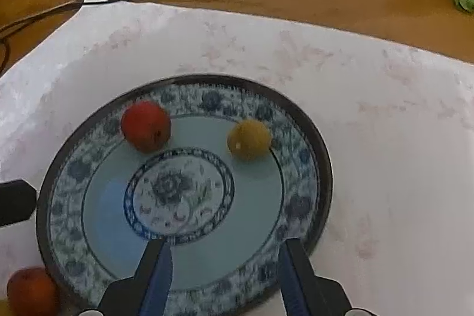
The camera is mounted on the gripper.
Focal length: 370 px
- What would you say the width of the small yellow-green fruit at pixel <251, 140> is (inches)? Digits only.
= 1
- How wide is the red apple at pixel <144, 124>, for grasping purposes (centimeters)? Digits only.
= 3
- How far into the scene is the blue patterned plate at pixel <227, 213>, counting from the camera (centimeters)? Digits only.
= 20
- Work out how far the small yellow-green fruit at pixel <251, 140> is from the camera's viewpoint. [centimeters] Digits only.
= 21
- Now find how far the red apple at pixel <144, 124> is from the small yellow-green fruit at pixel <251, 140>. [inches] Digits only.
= 3
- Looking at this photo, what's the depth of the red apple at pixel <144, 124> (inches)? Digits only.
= 9
